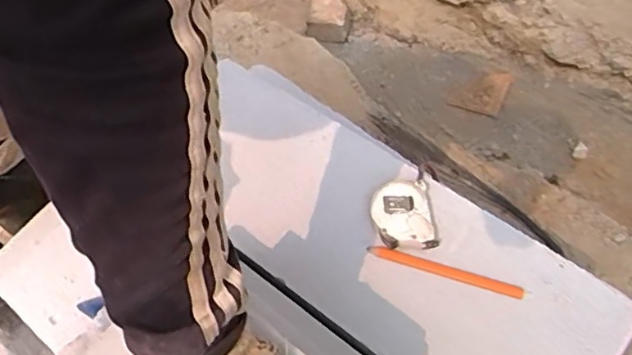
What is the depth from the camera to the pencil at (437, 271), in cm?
63.5
